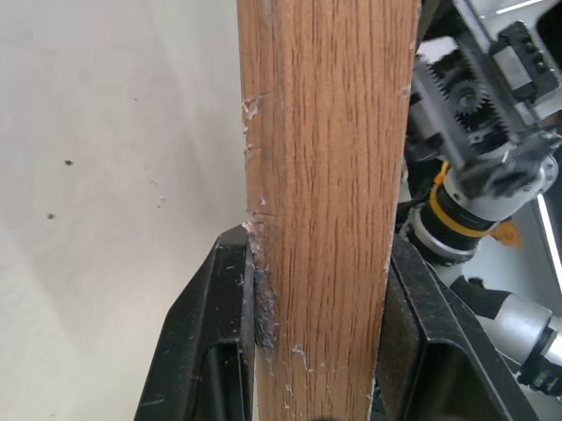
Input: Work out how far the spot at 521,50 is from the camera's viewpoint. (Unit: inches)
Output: It's 6.0 inches away.
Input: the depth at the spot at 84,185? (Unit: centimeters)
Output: It's about 14.5 centimeters away.
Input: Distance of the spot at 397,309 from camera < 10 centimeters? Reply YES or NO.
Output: YES
